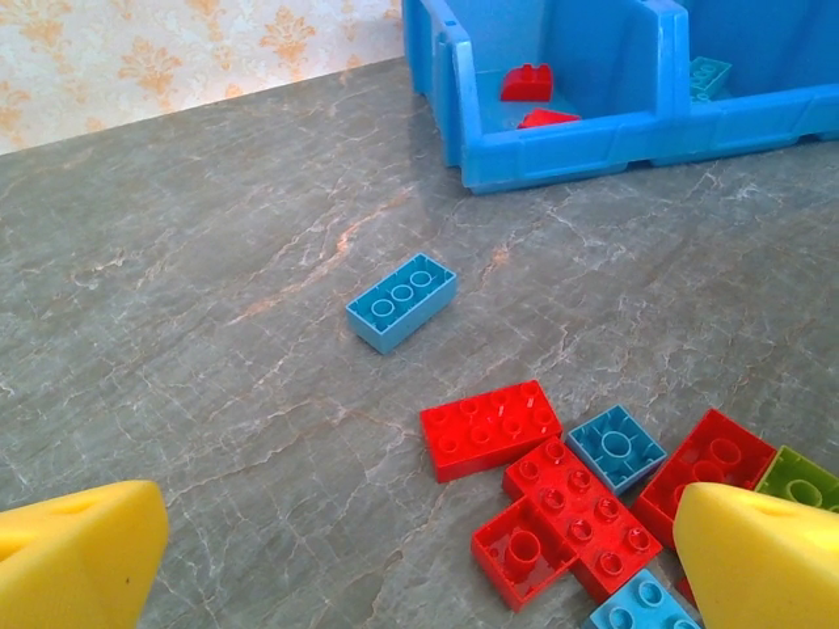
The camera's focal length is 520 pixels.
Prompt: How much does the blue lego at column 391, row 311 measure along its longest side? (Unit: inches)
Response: close to 2.7 inches

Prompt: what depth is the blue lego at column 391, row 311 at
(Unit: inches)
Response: It's roughly 12.0 inches from the lens.

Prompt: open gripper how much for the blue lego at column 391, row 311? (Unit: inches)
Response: About 1.4 inches.

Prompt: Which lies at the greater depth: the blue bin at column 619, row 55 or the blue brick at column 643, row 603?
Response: It would be the blue bin.

